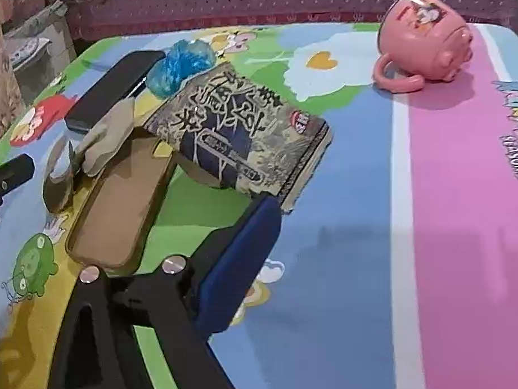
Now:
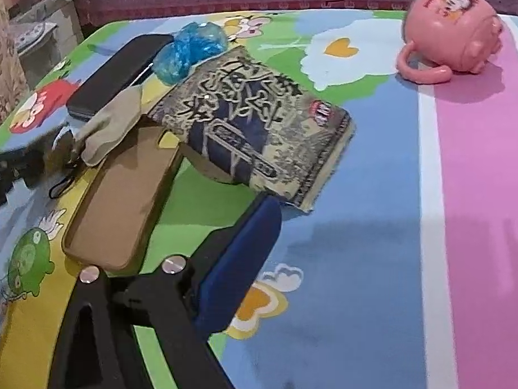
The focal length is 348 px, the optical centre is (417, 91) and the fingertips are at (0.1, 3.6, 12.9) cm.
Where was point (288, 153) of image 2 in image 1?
[270, 159]
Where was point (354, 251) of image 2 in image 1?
[330, 247]
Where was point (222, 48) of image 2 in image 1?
[210, 63]
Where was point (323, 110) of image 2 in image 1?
[302, 119]
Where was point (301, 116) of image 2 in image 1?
[282, 125]
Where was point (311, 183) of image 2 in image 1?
[291, 185]
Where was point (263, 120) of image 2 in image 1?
[247, 129]
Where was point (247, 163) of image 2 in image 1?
[233, 168]
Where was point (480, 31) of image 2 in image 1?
[450, 41]
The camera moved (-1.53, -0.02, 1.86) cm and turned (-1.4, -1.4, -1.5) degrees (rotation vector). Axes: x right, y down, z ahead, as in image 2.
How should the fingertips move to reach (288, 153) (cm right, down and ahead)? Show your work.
In image 1: (270, 159)
Lens distortion: too large to triangulate
Estimated depth ≈ 19.5 cm
Right of the camera ≈ -7.7 cm
Down from the camera ≈ 3.7 cm
Offset = (right, down, depth) - fingertips = (-7.7, 3.7, 19.5) - (0.1, 3.6, 12.9) = (-7.8, 0.1, 6.6) cm
Would closing now pinch that exact spot? no
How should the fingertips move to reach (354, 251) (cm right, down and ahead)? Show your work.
In image 1: (330, 247)
Lens distortion: too large to triangulate
Estimated depth ≈ 16.9 cm
Right of the camera ≈ -3.3 cm
Down from the camera ≈ 8.5 cm
Offset = (right, down, depth) - fingertips = (-3.3, 8.5, 16.9) - (0.1, 3.6, 12.9) = (-3.4, 4.9, 4.0) cm
Would closing now pinch that exact spot? no
